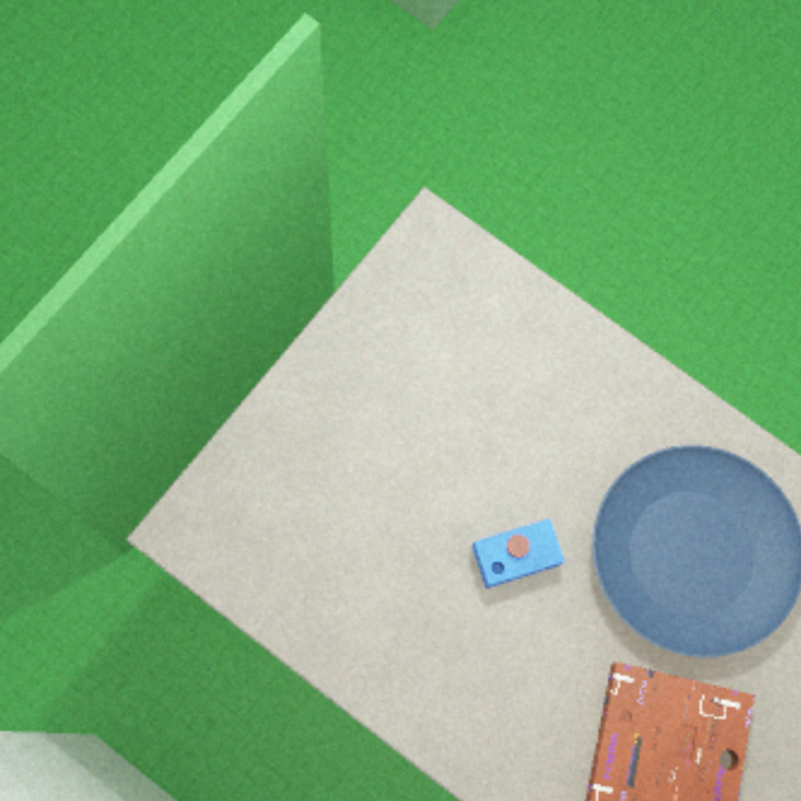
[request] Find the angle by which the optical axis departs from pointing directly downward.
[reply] 18 deg.
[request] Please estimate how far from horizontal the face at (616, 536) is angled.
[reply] 25 deg.
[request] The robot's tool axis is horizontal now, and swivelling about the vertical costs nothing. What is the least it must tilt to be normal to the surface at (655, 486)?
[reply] 67 deg.
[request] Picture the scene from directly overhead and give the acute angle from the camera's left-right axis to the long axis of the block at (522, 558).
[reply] 18 deg.
